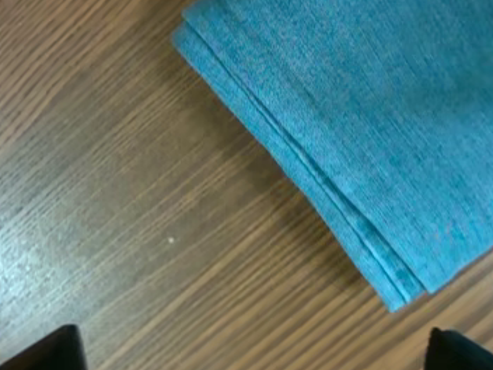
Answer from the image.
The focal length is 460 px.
Sideways move to line up with the blue denim at pixel (453, 69), please. In meters, please.
right 0.079

How much does the wrist need to advance for the fingertips to be even with the blue denim at pixel (453, 69) (meters)?
0.125

How much should the hand move up or down, in its own frame, to line up with the blue denim at pixel (453, 69) (meters)?
up 0.034

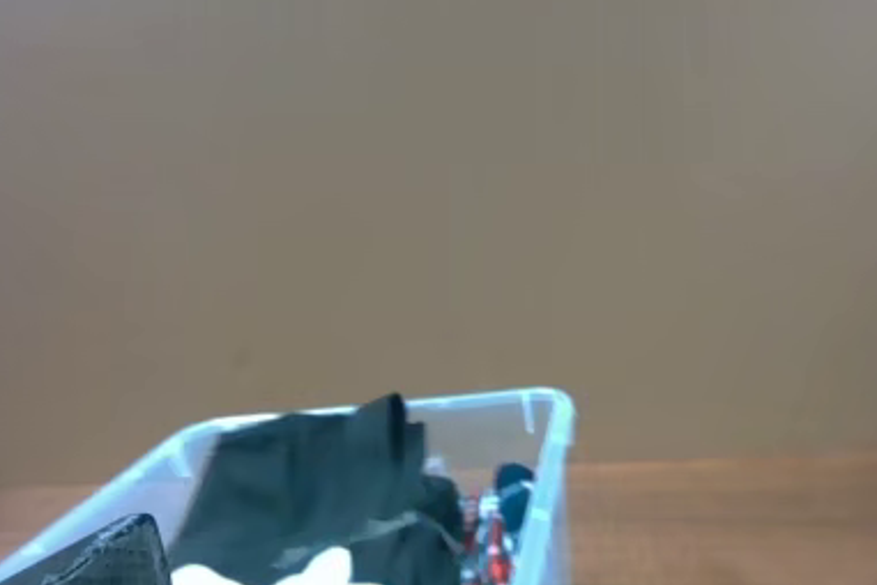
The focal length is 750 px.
Sideways move to line up with the black garment at pixel (314, 482), please. In meters, please.
left 0.140

How much does the wrist need to advance for the fingertips to be even with the black garment at pixel (314, 482) (meters)?
0.282

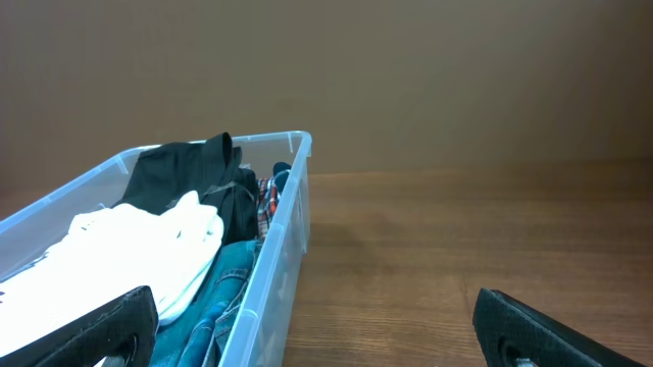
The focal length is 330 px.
Sideways move to line up with the blue denim at pixel (185, 347), please. In meters, please.
left 0.085

How much does the wrist need to advance for the fingertips to be even with the black garment at pixel (182, 167) (meters)?
0.312

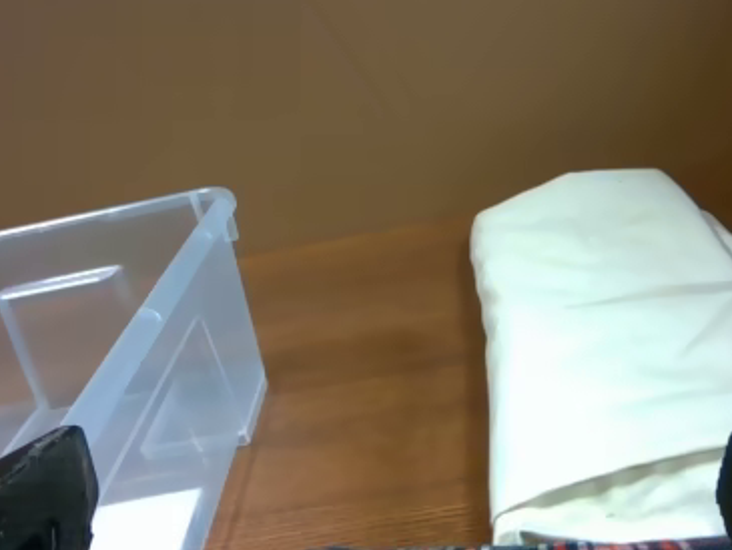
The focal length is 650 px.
Sideways move to line up with the cream cloth at pixel (658, 352), please. In meters, please.
right 0.119

How much does the wrist need to advance for the fingertips to be even with the cream cloth at pixel (658, 352) (meters)?
0.203

